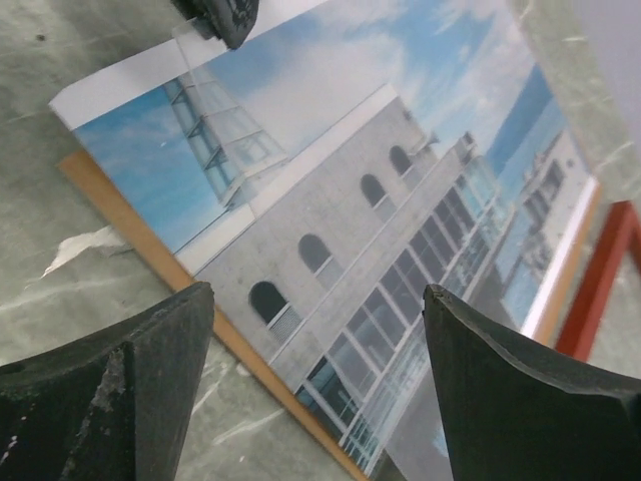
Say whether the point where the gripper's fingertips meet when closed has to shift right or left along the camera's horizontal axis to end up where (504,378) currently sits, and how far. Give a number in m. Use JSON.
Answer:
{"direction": "right", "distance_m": 0.035}

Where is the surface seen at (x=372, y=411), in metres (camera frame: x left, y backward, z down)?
(-0.028, -0.234, 0.092)

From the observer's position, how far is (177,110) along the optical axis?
0.20 metres

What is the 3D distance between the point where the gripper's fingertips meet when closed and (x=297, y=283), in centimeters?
7.2

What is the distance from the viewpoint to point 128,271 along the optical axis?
0.587 feet

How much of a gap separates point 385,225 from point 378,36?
13.1cm

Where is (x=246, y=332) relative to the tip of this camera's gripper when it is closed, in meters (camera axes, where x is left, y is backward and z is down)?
(0.032, -0.051, 0.024)

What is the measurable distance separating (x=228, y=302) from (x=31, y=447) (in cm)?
13.6

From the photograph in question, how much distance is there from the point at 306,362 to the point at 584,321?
0.915 feet

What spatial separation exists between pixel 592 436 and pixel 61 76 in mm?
205

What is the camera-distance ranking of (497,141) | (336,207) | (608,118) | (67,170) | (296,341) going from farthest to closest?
(608,118)
(497,141)
(336,207)
(296,341)
(67,170)

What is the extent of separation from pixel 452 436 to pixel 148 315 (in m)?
0.08

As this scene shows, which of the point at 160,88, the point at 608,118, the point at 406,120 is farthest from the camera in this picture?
the point at 608,118

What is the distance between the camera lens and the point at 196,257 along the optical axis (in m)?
0.19

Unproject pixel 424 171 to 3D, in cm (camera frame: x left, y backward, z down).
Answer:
(-7.1, -29.4, -4.7)

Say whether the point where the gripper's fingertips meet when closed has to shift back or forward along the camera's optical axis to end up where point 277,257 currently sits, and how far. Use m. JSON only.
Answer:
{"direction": "forward", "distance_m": 0.067}

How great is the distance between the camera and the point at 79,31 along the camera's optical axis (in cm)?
18.2

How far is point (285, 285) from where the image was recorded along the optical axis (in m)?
0.22

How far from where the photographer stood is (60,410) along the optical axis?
68mm

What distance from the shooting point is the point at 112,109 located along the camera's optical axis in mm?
177

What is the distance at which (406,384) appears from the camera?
0.25 meters

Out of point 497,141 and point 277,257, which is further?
point 497,141

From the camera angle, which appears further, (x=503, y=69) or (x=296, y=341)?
(x=503, y=69)

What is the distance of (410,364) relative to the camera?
25.6 centimetres

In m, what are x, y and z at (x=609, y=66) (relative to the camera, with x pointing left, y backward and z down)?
(-0.360, -0.525, -0.217)

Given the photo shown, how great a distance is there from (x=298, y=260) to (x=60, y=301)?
0.345 ft

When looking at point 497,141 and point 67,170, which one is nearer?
point 67,170
